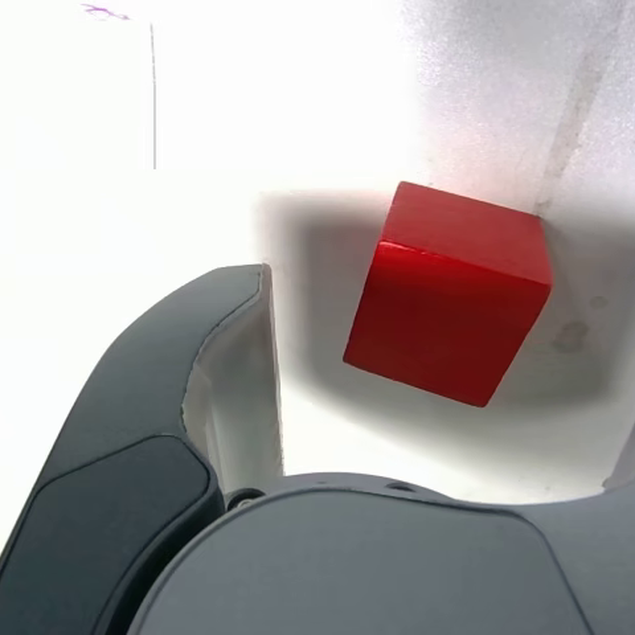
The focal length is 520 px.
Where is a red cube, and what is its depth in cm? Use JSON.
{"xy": [449, 295], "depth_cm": 12.2}
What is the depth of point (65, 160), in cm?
18.7
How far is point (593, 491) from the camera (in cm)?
19.1
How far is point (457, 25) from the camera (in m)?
0.127
